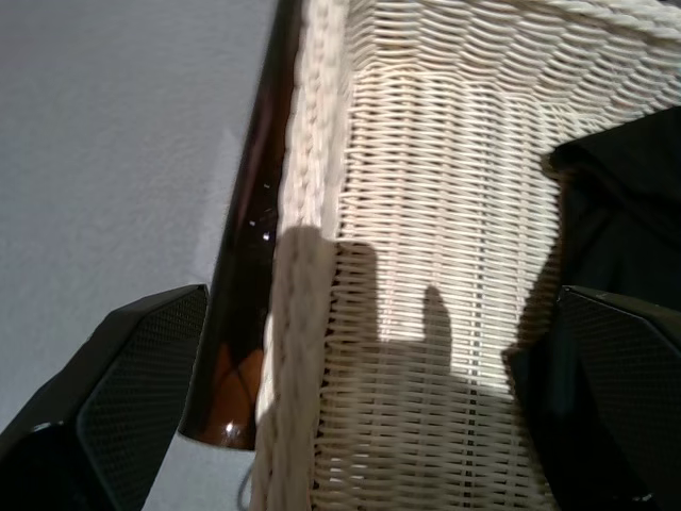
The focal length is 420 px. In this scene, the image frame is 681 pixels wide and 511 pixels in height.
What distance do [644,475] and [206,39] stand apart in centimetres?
62.8

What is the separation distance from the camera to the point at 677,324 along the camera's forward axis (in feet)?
0.239

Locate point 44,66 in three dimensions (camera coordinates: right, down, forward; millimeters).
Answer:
(-381, -251, 537)

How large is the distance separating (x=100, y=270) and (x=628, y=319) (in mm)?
536

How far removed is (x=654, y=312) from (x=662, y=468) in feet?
0.088

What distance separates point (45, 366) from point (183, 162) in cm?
28.7

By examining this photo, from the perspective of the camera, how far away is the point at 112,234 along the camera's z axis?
19.81 inches

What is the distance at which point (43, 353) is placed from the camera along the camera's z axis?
0.475m

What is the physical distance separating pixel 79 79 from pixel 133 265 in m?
0.261

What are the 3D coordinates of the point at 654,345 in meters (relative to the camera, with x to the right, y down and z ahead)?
(0.055, 0.015, 0.072)

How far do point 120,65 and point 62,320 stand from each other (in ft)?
1.096

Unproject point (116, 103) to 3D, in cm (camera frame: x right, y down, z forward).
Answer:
(-28.4, -20.0, 53.3)

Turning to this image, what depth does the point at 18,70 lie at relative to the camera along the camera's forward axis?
0.534 m

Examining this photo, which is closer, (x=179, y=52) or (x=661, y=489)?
(x=661, y=489)

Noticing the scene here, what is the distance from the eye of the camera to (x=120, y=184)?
51.4 cm

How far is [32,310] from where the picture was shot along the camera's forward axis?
1.585 feet

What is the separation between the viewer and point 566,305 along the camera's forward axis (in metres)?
0.100

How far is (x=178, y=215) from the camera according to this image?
511mm

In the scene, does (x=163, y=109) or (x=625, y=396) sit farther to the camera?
(x=163, y=109)

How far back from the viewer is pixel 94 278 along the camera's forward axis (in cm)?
49.3
